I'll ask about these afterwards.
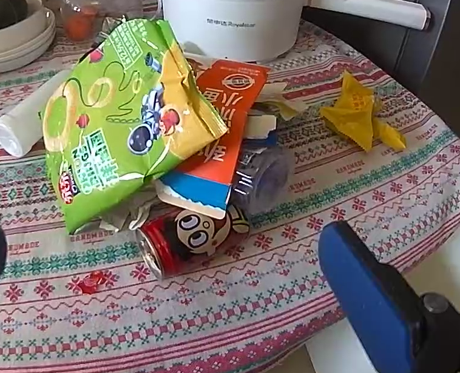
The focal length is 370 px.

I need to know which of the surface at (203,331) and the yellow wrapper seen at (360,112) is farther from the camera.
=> yellow wrapper seen at (360,112)
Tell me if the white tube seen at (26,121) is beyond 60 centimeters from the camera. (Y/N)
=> N
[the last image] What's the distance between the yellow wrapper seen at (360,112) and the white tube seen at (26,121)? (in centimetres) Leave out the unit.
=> 37.5
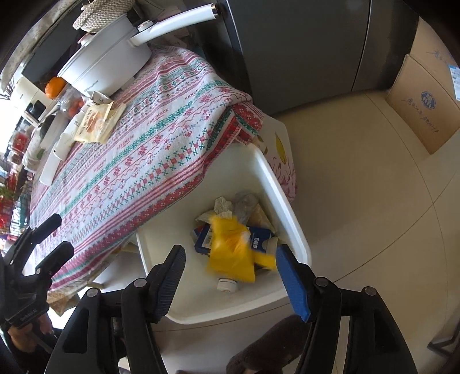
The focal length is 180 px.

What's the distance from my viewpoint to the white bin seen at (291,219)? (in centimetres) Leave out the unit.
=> 20.2
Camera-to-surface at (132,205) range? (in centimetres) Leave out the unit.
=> 20.4
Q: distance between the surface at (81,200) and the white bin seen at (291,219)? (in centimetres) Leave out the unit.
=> 35.6
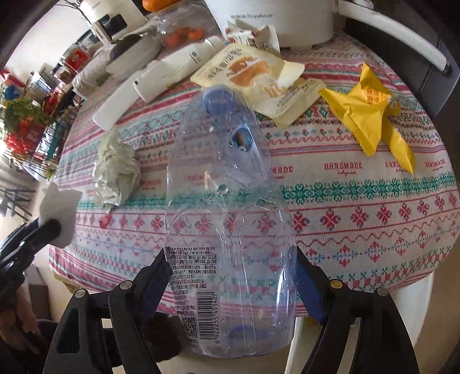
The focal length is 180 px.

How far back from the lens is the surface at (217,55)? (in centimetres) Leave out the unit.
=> 18.4
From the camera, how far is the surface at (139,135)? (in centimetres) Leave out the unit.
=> 22.6
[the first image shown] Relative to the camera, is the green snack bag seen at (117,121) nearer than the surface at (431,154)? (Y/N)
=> Y
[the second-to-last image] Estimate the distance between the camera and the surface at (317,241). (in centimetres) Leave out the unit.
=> 41.9
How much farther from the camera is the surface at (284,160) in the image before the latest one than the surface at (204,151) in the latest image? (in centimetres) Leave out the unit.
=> 16.0
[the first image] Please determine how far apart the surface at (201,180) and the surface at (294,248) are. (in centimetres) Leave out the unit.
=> 12.1
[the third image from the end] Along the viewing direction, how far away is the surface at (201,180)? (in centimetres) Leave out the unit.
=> 28.0
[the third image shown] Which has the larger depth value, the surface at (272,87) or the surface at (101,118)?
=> surface at (101,118)
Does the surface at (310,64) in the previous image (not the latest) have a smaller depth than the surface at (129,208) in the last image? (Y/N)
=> N
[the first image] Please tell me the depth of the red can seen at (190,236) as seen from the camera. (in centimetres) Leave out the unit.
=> 28.6
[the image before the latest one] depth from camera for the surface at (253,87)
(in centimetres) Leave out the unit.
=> 37.6
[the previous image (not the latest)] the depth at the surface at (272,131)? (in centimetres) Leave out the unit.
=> 29.2
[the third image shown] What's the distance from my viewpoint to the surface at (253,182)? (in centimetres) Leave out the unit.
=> 14.5
